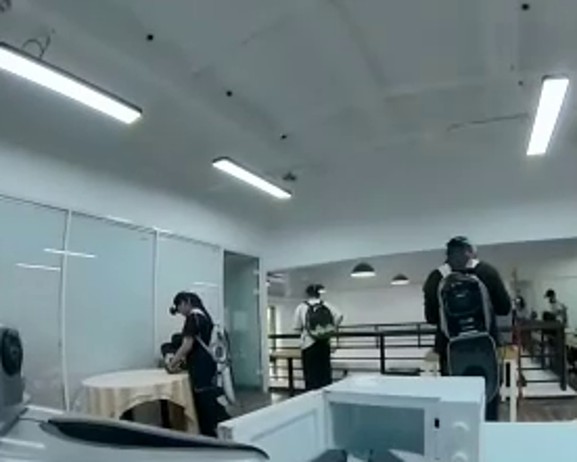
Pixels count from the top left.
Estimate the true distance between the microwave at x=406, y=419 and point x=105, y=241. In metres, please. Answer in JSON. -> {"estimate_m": 3.354}
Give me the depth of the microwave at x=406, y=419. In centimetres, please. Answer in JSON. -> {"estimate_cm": 84.0}
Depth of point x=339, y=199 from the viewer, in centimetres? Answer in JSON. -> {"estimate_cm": 490.5}
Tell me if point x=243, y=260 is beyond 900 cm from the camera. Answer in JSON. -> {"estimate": false}
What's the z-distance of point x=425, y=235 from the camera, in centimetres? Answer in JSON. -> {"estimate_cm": 405.0}
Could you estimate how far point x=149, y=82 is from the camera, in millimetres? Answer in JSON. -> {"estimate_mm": 3129}
